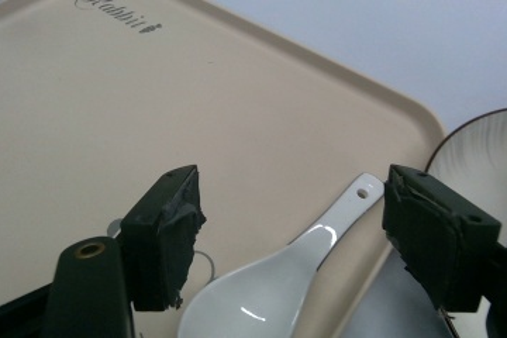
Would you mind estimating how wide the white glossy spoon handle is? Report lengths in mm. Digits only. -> 14
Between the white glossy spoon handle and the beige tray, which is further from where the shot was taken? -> beige tray
